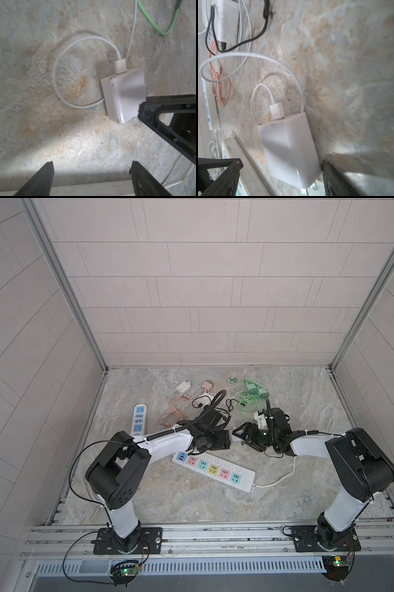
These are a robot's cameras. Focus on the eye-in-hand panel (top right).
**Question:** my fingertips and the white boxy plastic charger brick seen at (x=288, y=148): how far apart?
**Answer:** 2.3 cm

